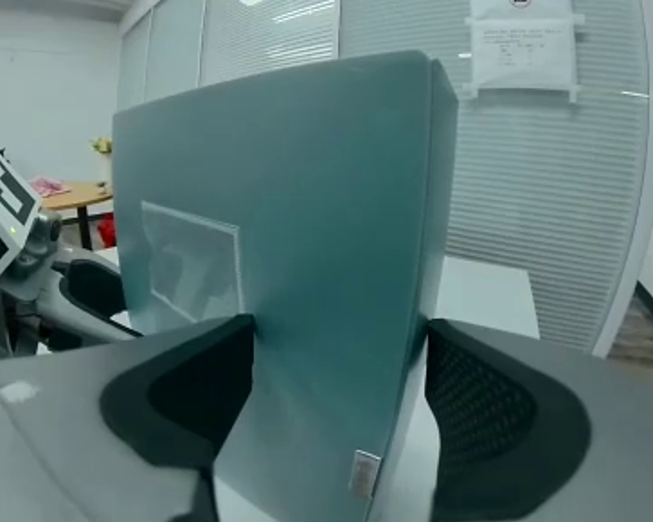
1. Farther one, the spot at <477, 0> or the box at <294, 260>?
spot at <477, 0>
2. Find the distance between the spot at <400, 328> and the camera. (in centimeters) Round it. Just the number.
7
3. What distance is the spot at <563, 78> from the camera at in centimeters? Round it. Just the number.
49
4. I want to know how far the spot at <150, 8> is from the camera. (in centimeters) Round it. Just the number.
161
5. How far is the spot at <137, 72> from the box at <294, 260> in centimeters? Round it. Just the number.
321
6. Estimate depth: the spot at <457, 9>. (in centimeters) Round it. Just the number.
57
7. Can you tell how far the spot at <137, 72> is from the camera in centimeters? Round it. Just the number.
199
